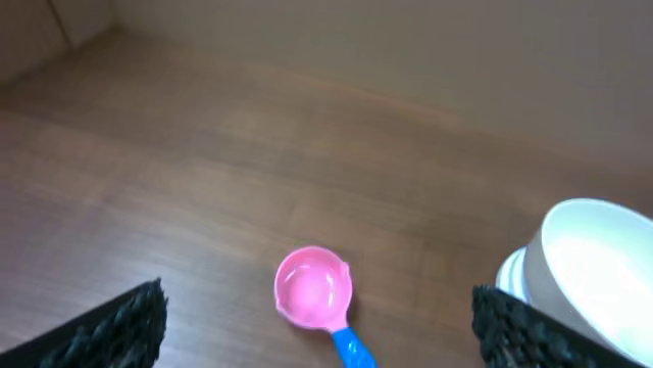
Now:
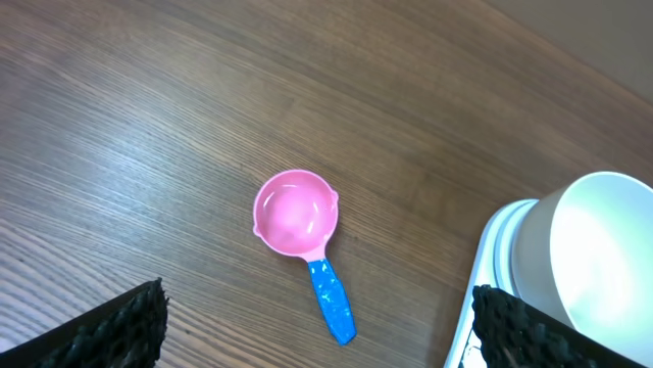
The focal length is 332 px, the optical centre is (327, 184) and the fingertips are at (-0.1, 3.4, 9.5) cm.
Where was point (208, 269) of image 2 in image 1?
[237, 361]
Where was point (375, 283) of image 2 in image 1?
[404, 352]
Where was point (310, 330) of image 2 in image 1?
out of view
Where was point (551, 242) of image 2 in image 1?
[549, 265]
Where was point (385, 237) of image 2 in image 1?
[402, 306]
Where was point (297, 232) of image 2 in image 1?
[318, 310]
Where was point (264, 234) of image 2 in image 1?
[287, 310]
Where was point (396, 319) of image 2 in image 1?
out of view
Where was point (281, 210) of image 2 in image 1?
[299, 291]
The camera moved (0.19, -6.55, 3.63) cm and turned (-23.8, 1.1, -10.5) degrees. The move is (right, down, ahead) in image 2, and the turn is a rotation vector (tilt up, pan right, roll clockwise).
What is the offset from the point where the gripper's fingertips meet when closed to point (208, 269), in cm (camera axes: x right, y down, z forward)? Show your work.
In image 1: (237, 361)
Lens distortion: small
Without the rotation = (237, 361) rotated by (23.8, -1.1, 10.5) degrees = (224, 193)
Disparity in y = 193 - 269 = -76 px
Pixels from centre = 193 - 184 = 9 px
Depth = (focal length * move down - pixels from centre * move ahead) / disparity = (332 * (-6.55) - 9 * 3.63) / (-76) = (-2174.6 - 32.67) / (-76) = -2207.27 / (-76) = 29.0 cm
Right of the camera = (x - centre x) * depth / focal length = (208 - 327) * 29.0 / 332 = -10.4 cm
Down from the camera = (y - centre y) * depth / focal length = (269 - 184) * 29.0 / 332 = 7.4 cm
From the fingertips = (right, down, depth) - fingertips = (-10.4, 7.4, 29.0) - (-0.1, 3.4, 9.5) = (-10.3, 4.0, 19.5) cm
Between the fingers? no
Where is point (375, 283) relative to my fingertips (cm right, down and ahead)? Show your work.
In image 1: (404, 352)
Lens distortion: small
Without the rotation = (404, 352) rotated by (23.8, -1.1, 10.5) degrees = (373, 211)
Disparity in y = 211 - 283 = -72 px
Pixels from centre = 211 - 184 = 27 px
Depth = (focal length * move down - pixels from centre * move ahead) / disparity = (332 * (-6.55) - 27 * 3.63) / (-72) = (-2174.6 - 98.01) / (-72) = -2272.61 / (-72) = 31.6 cm
Right of the camera = (x - centre x) * depth / focal length = (375 - 327) * 31.6 / 332 = 4.6 cm
Down from the camera = (y - centre y) * depth / focal length = (283 - 184) * 31.6 / 332 = 9.4 cm
From the fingertips = (right, down, depth) - fingertips = (4.6, 9.4, 31.6) - (-0.1, 3.4, 9.5) = (4.7, 6.0, 22.1) cm
Between the fingers? no
